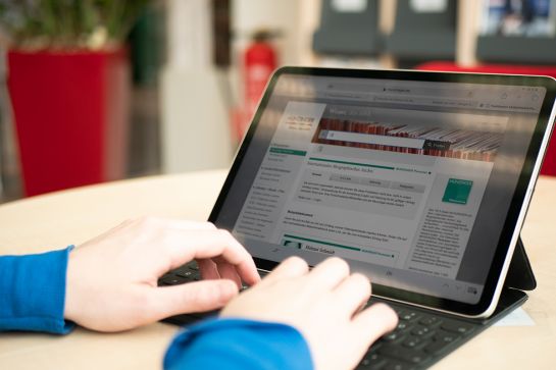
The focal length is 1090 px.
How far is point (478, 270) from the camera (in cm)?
87.9
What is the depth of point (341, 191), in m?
0.980
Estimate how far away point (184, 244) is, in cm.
88.4
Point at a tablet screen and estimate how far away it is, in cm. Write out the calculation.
Pixel: (383, 176)
Endpoints: (230, 182), (520, 170)
Apparent span = sqrt((520 - 230)^2 + (182 - 170)^2) = 290 px
Real span ≈ 25.7 cm
Distance = focal length * real span / apparent span = 1090 * 25.7 / 290 = 96.6 cm
